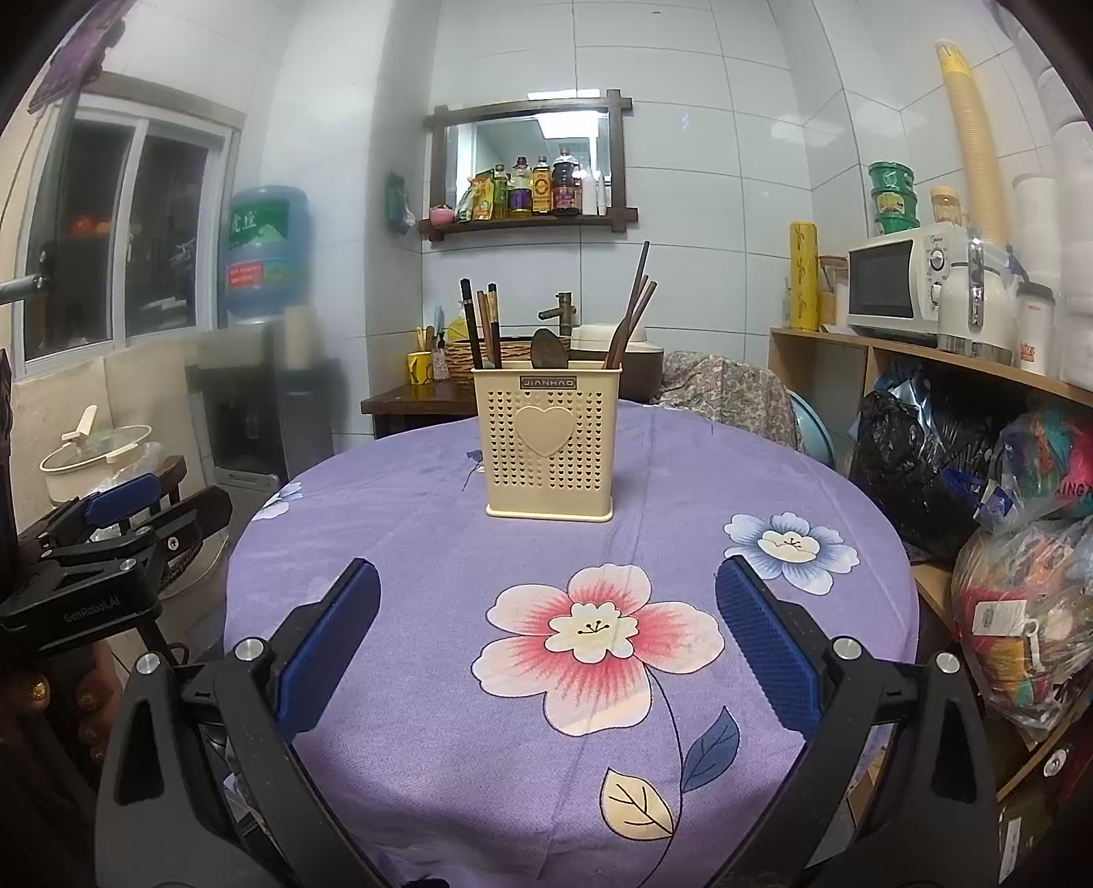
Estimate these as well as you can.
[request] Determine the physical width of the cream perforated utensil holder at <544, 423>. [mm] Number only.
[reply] 130
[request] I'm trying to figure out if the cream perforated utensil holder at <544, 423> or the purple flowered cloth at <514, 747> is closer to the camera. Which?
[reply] purple flowered cloth
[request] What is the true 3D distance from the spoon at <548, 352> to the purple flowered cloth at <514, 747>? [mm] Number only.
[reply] 345
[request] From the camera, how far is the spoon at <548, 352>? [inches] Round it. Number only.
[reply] 16
